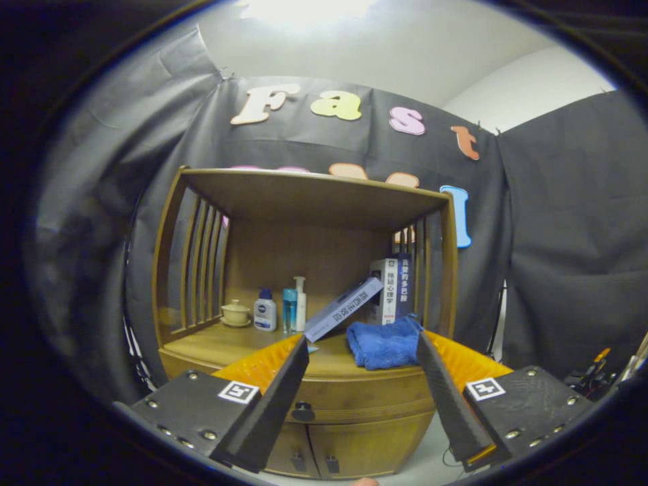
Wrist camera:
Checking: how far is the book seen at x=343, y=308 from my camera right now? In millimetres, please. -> approx. 497 millimeters
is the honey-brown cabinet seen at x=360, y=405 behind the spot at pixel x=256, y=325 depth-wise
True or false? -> false
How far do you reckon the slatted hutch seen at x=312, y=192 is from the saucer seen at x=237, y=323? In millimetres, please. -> approx. 431 millimeters
